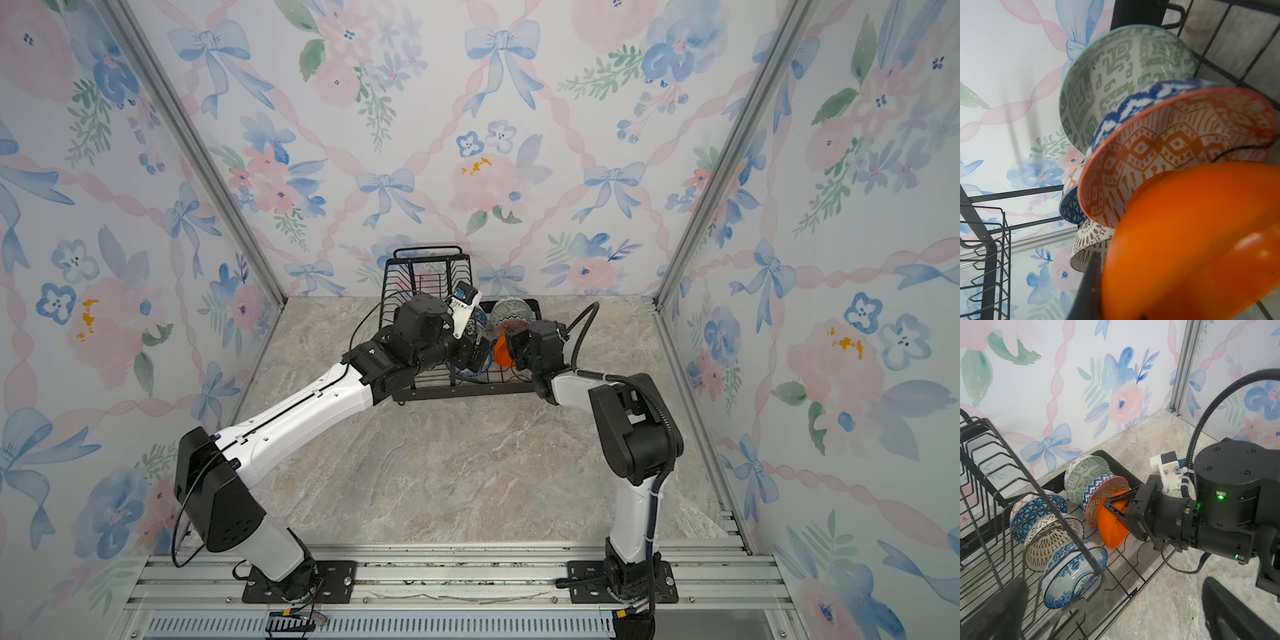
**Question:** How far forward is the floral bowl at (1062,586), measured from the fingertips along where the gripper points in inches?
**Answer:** 6.0 inches

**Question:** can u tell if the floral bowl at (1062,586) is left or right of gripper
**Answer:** left

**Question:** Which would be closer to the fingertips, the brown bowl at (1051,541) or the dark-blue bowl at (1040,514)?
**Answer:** the dark-blue bowl

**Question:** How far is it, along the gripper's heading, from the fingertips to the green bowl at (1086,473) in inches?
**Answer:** 11.4 inches

